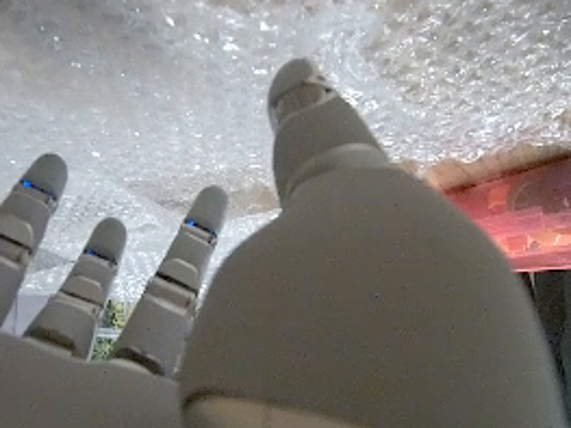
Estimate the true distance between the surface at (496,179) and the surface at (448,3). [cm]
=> About 25.4 centimetres
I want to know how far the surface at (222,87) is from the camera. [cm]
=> About 20.4 centimetres
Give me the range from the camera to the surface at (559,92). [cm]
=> About 25.3 centimetres
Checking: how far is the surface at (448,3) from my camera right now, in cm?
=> About 17.6 centimetres
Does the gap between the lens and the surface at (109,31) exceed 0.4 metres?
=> No
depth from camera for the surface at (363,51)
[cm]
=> About 19.6 centimetres
